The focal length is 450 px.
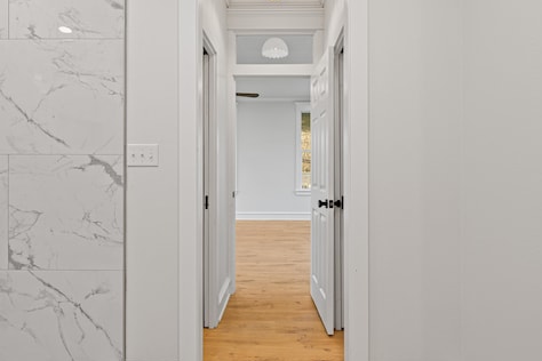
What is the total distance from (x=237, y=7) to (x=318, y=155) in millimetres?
1468

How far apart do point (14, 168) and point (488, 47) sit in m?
2.16

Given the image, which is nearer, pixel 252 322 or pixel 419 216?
pixel 419 216

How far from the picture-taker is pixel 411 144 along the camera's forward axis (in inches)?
81.0

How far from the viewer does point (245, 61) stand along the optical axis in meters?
5.08

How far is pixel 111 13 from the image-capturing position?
2.08m

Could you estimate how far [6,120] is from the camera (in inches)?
83.0

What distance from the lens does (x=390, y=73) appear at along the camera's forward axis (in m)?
2.05

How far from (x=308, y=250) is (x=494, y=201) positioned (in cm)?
415

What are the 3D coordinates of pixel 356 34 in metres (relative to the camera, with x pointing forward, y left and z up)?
(2.05, -0.39, 0.67)

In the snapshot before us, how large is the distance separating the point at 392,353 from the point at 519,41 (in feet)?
4.70

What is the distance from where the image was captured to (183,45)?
208 cm

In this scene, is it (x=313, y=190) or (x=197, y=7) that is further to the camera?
(x=313, y=190)

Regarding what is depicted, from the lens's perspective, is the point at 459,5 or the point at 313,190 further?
the point at 313,190

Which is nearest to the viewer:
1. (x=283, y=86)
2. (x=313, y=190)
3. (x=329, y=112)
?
(x=329, y=112)

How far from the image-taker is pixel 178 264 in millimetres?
2111

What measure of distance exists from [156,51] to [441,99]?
4.41 ft

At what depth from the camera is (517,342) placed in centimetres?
162

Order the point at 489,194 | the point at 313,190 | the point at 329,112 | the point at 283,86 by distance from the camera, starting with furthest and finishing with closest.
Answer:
the point at 283,86 > the point at 313,190 > the point at 329,112 > the point at 489,194

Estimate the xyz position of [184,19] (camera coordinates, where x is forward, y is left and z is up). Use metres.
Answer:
(2.08, 0.40, 0.75)

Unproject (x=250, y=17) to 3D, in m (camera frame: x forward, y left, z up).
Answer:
(3.79, 0.17, 1.39)

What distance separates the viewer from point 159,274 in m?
2.13

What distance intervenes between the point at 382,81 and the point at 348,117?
0.73 feet
